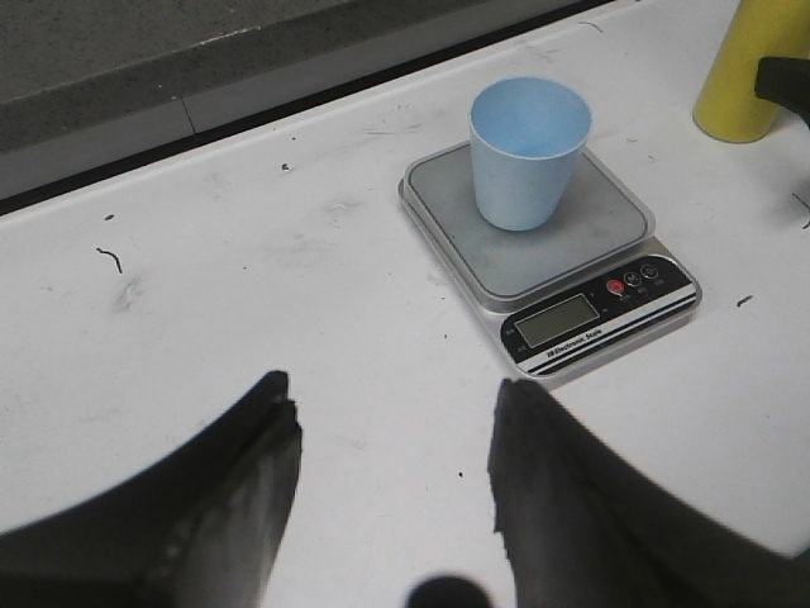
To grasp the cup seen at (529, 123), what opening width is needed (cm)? 6.5cm
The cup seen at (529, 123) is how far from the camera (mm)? 425mm
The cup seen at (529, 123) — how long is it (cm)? 9.9cm
